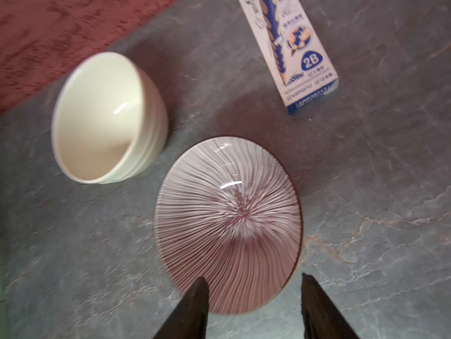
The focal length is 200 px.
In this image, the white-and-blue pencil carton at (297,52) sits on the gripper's right.
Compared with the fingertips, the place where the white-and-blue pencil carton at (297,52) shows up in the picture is higher.
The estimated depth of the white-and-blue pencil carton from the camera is 0.178 m.
